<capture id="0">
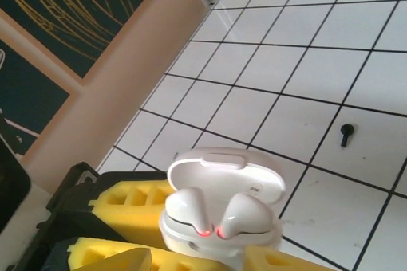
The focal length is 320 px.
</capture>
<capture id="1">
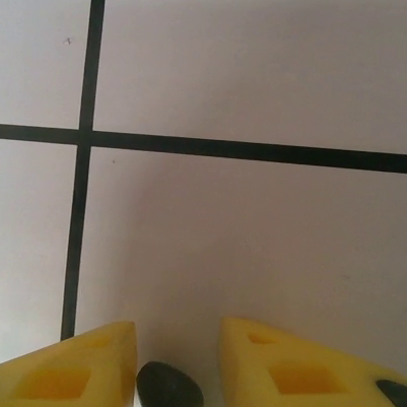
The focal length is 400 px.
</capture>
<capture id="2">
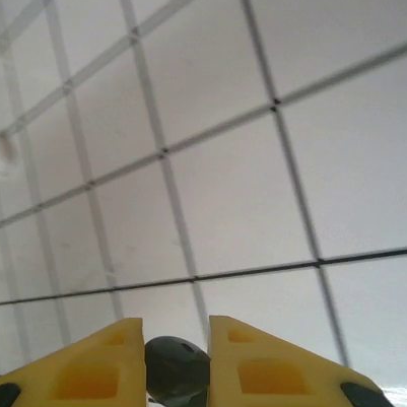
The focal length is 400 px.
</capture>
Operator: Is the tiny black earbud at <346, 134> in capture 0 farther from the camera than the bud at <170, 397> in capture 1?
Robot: yep
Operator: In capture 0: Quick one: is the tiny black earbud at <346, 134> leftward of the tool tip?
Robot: nope
